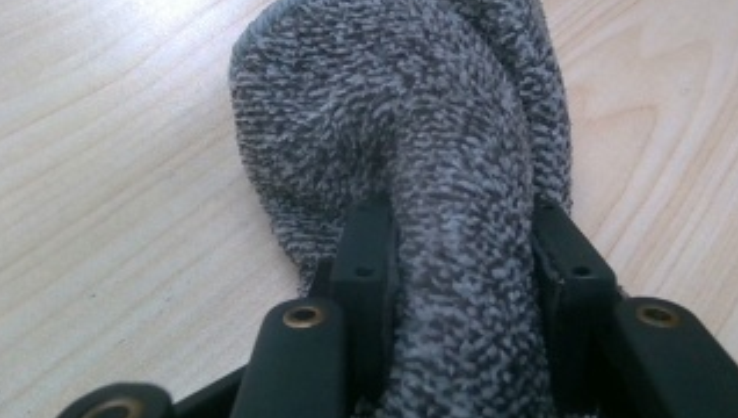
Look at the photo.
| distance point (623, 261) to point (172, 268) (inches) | 4.6 |
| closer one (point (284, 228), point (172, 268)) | point (284, 228) |
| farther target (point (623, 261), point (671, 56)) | point (671, 56) |
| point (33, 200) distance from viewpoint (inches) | 5.4 |
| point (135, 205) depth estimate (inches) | 5.4 |
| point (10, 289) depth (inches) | 5.0 |
